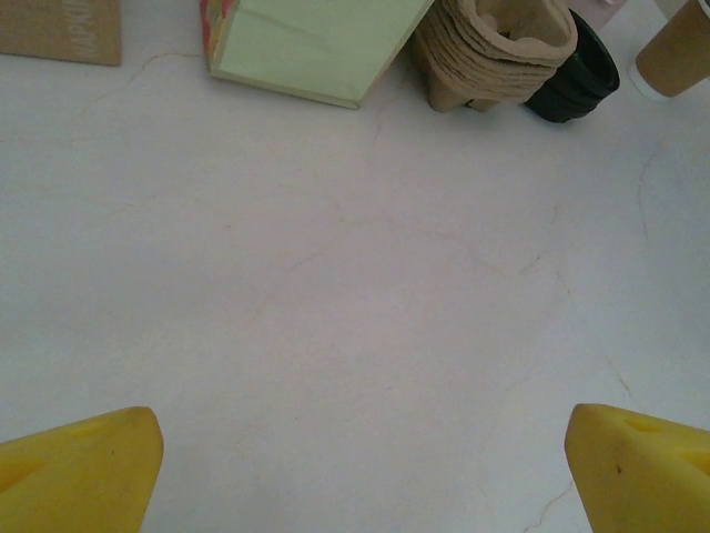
Would the cardboard cup carrier have to move rightward in the picture to reach its centre?
No.
Would packing the cardboard cup carrier away shrink the tally of items left of the gripper in the camera's view?
No.
If this photo were mirrored horizontally, on which side of the black lids would the gripper appear, left or right?
Right.
